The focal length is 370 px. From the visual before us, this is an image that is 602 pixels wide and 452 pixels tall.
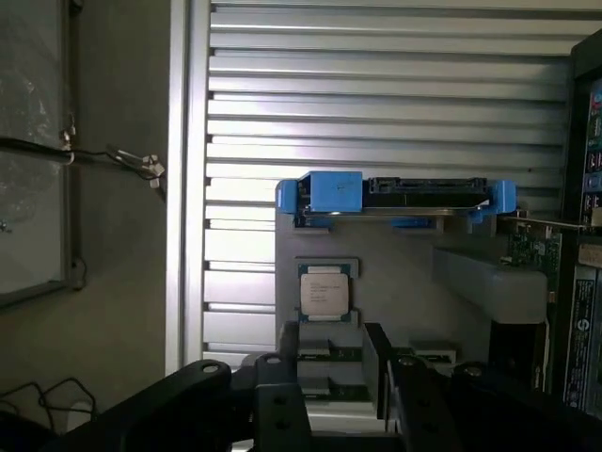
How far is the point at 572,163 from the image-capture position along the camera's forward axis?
31.7cm

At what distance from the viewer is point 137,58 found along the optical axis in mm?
1129

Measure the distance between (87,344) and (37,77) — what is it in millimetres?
820

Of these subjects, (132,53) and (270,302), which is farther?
(132,53)

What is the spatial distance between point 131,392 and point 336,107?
1223mm

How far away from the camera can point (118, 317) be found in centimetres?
119.1

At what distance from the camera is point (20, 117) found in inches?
38.60

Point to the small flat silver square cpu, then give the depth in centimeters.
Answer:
(324,291), 32.8 centimeters

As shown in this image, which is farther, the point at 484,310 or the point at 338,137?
the point at 338,137

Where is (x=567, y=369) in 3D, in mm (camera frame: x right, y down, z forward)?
(239, 124, 327)

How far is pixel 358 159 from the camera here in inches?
13.56

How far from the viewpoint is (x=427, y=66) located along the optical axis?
1.108ft

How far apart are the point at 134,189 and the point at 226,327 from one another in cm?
95.2

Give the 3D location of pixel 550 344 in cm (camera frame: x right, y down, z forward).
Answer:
(18.1, 8.2, 26.4)

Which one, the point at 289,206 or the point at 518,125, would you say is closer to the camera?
the point at 289,206

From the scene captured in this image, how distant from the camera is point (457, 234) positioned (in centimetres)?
33.5

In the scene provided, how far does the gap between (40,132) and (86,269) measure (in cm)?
43.7

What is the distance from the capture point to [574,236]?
321mm
